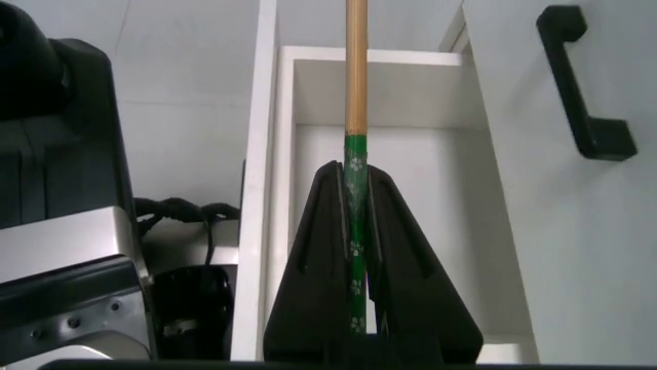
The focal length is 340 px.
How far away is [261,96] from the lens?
0.320 meters

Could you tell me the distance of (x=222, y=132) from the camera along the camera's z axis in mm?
828

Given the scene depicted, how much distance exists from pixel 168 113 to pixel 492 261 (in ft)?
2.641

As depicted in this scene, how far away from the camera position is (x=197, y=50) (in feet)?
3.040

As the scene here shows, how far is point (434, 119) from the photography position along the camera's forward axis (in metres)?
0.474

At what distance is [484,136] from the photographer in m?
0.493

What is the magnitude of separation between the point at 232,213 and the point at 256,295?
359 millimetres

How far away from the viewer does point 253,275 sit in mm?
262

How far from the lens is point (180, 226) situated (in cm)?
57.6

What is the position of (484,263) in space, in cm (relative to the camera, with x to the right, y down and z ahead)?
(19.8, 10.4, 42.1)

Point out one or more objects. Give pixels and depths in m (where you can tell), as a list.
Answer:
- drawer [277,154]: 0.339 m
- stick [355,103]

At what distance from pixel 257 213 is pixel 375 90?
232 millimetres

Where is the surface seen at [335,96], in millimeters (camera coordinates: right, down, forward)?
(9, -110, 425)

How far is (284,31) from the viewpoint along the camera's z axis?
95.2 cm

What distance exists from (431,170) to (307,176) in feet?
0.577

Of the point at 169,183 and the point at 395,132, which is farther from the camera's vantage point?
the point at 169,183

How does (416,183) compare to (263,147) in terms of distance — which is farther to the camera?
(416,183)
